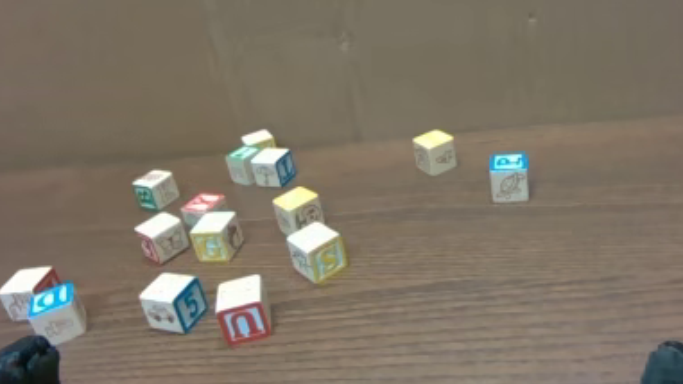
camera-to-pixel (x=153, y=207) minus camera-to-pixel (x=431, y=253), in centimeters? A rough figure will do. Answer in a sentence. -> The depth offset of pixel (x=153, y=207) relative to pixel (x=431, y=253) is 16 cm.
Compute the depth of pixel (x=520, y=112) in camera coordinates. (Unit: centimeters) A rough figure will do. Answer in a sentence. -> From the viewpoint of this photo, pixel (x=520, y=112) is 60 cm away.
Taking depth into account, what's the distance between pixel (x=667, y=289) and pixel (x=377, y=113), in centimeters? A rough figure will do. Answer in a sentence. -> Pixel (x=667, y=289) and pixel (x=377, y=113) sit about 36 cm from each other.
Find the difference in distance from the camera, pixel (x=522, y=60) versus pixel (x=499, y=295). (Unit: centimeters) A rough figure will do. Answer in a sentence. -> The front-to-back separation from pixel (x=499, y=295) back to pixel (x=522, y=60) is 19 cm.
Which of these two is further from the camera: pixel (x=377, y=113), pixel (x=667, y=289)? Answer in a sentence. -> Ranking pixel (x=377, y=113) and pixel (x=667, y=289) by depth, the farther comes out as pixel (x=377, y=113).
